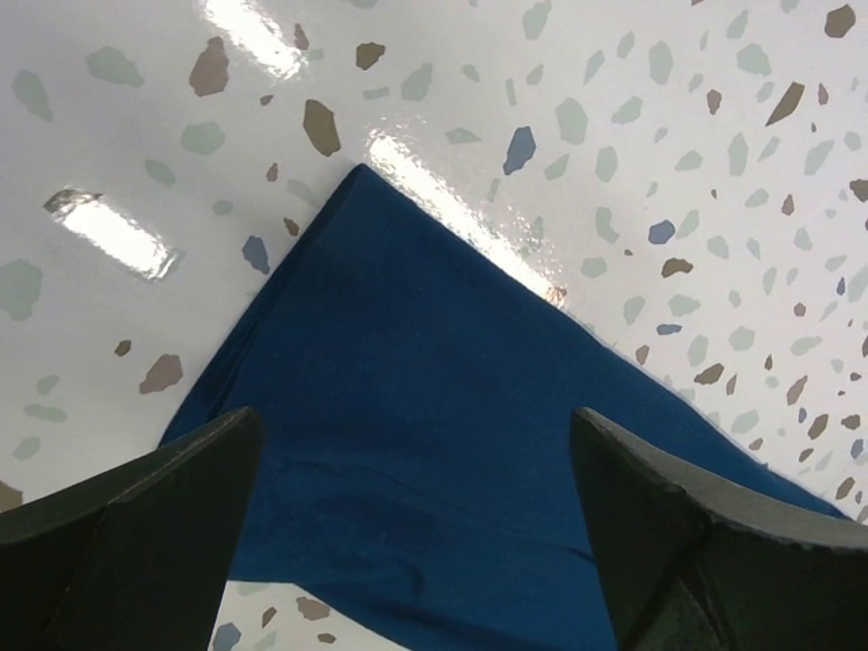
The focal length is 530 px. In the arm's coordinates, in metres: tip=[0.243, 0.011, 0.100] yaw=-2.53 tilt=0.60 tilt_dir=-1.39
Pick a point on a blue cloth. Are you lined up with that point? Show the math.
Blue cloth: at (414, 383)
Spot straight below the gripper: (364, 327)
Gap right in the picture ≈ 0.022 m
Gap up in the picture ≈ -0.029 m
Picture right, in the arm's axes = (cos(yaw), sin(yaw)) = (cos(-2.53), sin(-2.53)) = (-0.819, -0.574)
Picture up, in the arm's axes = (-sin(yaw), cos(yaw)) = (0.574, -0.819)
Move = gap right × picture right + gap up × picture up = 0.022 × (-0.819, -0.574) + (-0.029) × (0.574, -0.819) = (-0.035, 0.011) m
Target = tip + move = (0.243, 0.011) + (-0.035, 0.011) = (0.208, 0.022) m
Length of the move = √((-0.035)² + 0.011²) = 0.037 m
Lined up (within 0.02 m)? 0.037 ≥ 0.02, so no
